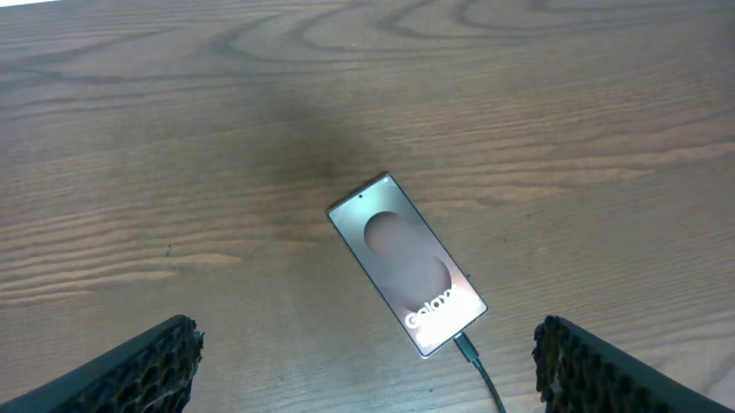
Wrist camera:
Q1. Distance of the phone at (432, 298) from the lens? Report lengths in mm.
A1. 344 millimetres

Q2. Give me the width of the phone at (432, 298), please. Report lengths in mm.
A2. 74 millimetres

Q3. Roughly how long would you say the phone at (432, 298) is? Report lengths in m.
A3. 0.163 metres

